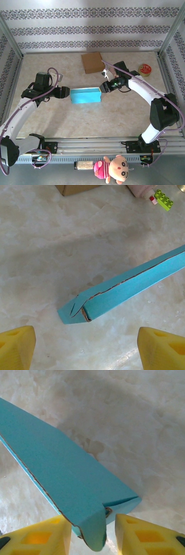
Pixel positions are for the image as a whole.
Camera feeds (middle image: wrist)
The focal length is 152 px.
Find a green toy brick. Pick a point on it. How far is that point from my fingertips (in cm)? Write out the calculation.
Where the fingertips would meet: pixel (86, 334), depth ≈ 9.4 cm
Green toy brick: pixel (163, 199), depth ≈ 43.2 cm
Ahead = object depth - fingertip depth = 43.2 - 9.4 = 33.8 cm
Right of the fingertips ≈ 22.4 cm
Down from the fingertips ≈ -26.2 cm
Straight-line distance = √(ahead² + right² + down²) = √(33.8² + 22.4² + (-26.2)²) = 48.3 cm
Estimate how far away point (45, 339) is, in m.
0.248
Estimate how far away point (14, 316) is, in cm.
24.1
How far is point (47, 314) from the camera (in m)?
0.259
